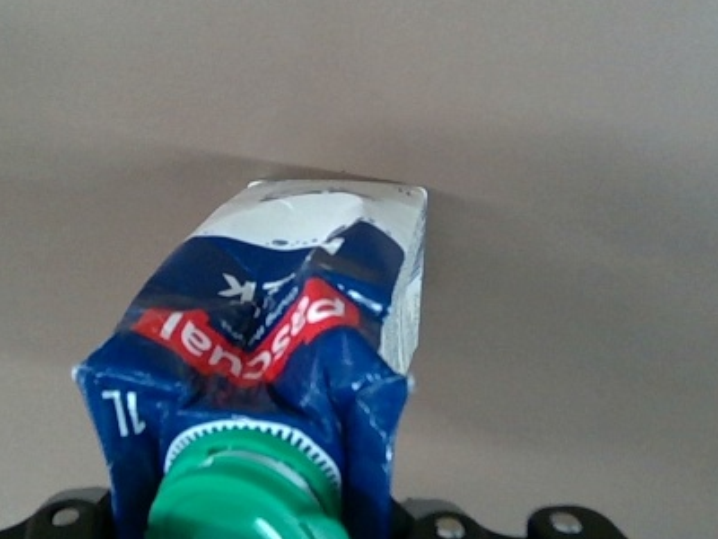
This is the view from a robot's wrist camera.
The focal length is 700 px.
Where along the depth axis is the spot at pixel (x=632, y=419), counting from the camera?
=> 0.342 m
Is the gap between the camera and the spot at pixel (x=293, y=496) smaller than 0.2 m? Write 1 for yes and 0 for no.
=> 1
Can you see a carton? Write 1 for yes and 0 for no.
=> 1
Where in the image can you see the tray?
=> not in view
